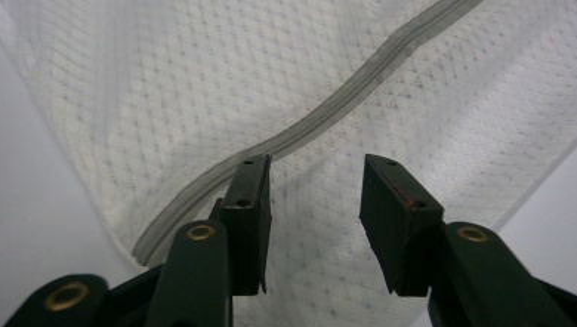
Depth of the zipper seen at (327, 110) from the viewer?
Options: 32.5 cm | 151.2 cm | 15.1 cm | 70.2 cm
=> 15.1 cm
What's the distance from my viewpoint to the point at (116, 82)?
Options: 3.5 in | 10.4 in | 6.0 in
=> 6.0 in
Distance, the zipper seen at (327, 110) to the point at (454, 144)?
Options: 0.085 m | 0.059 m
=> 0.059 m
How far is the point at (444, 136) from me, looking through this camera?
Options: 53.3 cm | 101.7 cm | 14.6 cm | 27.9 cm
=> 14.6 cm
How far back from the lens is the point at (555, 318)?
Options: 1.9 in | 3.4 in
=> 1.9 in
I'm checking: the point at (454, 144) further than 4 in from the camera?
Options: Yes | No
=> Yes
